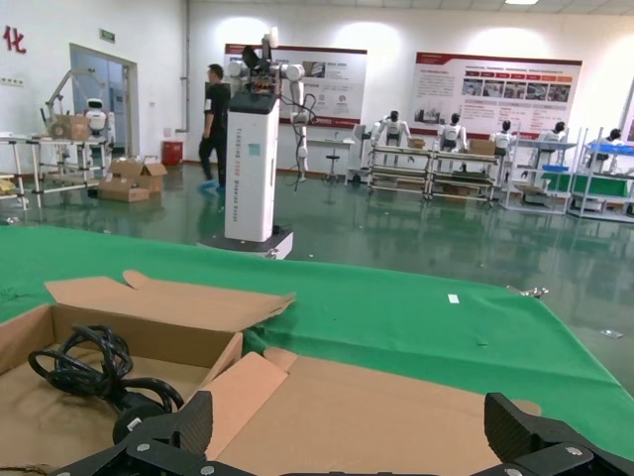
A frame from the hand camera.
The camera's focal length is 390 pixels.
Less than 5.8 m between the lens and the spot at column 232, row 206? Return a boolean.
true
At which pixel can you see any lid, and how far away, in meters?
column 396, row 416, 0.38 m
